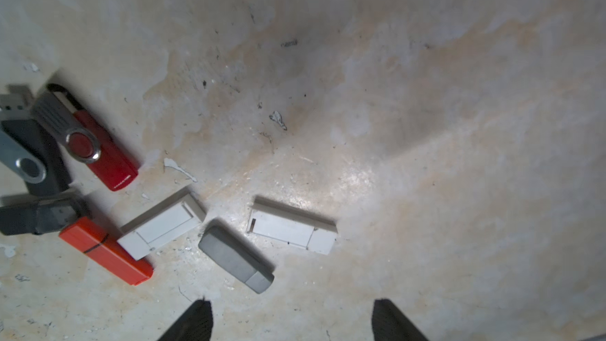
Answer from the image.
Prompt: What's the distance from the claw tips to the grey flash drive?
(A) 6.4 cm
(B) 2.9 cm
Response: (A)

